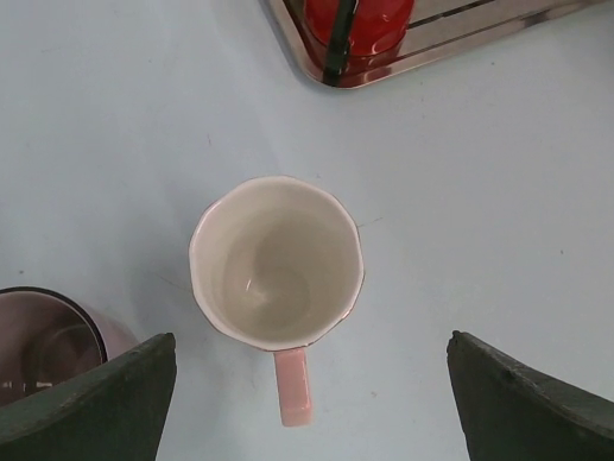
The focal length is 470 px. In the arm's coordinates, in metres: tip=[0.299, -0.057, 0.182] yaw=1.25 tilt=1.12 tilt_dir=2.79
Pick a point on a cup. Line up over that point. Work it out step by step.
Cup: at (274, 250)
Going straight down, the gripper lands at: (305, 362)
Offset right in the image ≈ -0.018 m
Offset up in the image ≈ 0.076 m
Image right, in the arm's axes = (cos(yaw), sin(yaw)) = (cos(1.25), sin(1.25)) = (0.315, 0.949)
Image up, in the arm's axes = (-sin(yaw), cos(yaw)) = (-0.949, 0.315)
Move = offset right × image right + offset up × image up = -0.018 × (0.315, 0.949) + 0.076 × (-0.949, 0.315) = (-0.078, 0.007) m
New position = tip + move = (0.299, -0.057) + (-0.078, 0.007) = (0.221, -0.050) m
Length of the move = √((-0.078)² + 0.007²) = 0.078 m
Lined up before the move (within 0.02 m)? 0.078 ≥ 0.02, so no
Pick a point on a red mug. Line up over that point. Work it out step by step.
Red mug: at (380, 23)
Going straight down, the gripper lands at: (305, 362)
Offset right in the image ≈ 0.057 m
Offset up in the image ≈ 0.250 m
Image right, in the arm's axes = (cos(yaw), sin(yaw)) = (cos(1.25), sin(1.25)) = (0.315, 0.949)
Image up, in the arm's axes = (-sin(yaw), cos(yaw)) = (-0.949, 0.315)
Move = offset right × image right + offset up × image up = 0.057 × (0.315, 0.949) + 0.250 × (-0.949, 0.315) = (-0.219, 0.133) m
New position = tip + move = (0.299, -0.057) + (-0.219, 0.133) = (0.080, 0.076) m
Length of the move = √((-0.219)² + 0.133²) = 0.256 m
Lined up before the move (within 0.02 m)? 0.256 ≥ 0.02, so no
